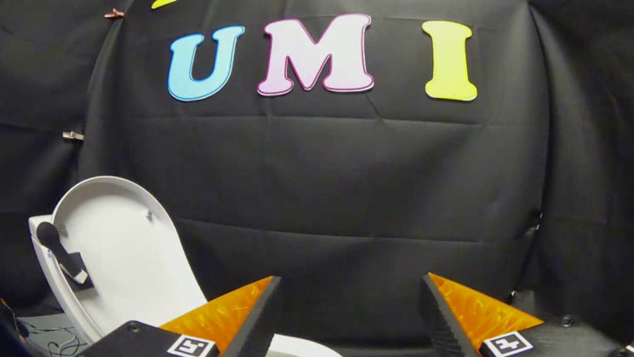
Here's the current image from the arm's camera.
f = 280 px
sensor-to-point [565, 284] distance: 20.7 inches
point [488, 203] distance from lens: 26.2 inches
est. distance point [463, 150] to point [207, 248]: 33.3 inches
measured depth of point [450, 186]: 27.1 inches
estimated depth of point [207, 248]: 32.9 inches
